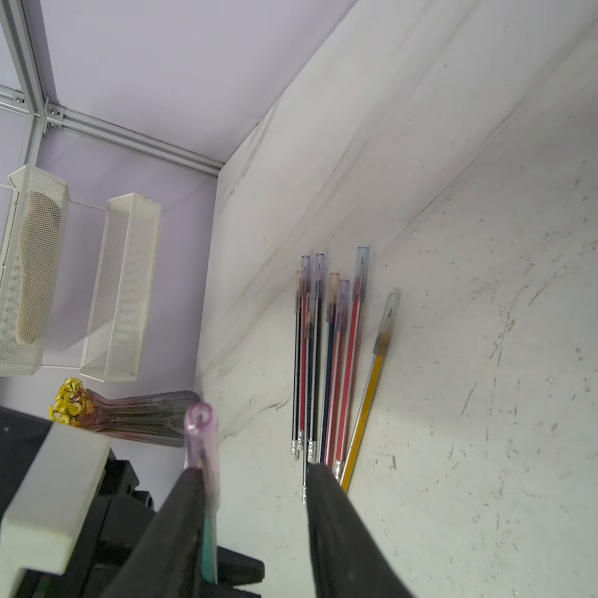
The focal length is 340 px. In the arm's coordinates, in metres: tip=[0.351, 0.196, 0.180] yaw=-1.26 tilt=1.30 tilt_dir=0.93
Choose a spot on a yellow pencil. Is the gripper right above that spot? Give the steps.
Yellow pencil: at (391, 308)
Going straight down, the gripper lands at: (569, 477)
Offset right in the image ≈ -0.077 m
Offset up in the image ≈ 0.109 m
Image right, in the arm's axes = (cos(yaw), sin(yaw)) = (cos(-1.26), sin(-1.26)) = (0.306, -0.952)
Image up, in the arm's axes = (-sin(yaw), cos(yaw)) = (0.952, 0.306)
Move = offset right × image right + offset up × image up = -0.077 × (0.306, -0.952) + 0.109 × (0.952, 0.306) = (0.080, 0.107) m
Target = tip + move = (0.351, 0.196) + (0.080, 0.107) = (0.431, 0.303) m
Distance to move = √(0.080² + 0.107²) = 0.134 m
Lined up (within 0.02 m)? 0.134 ≥ 0.02, so no
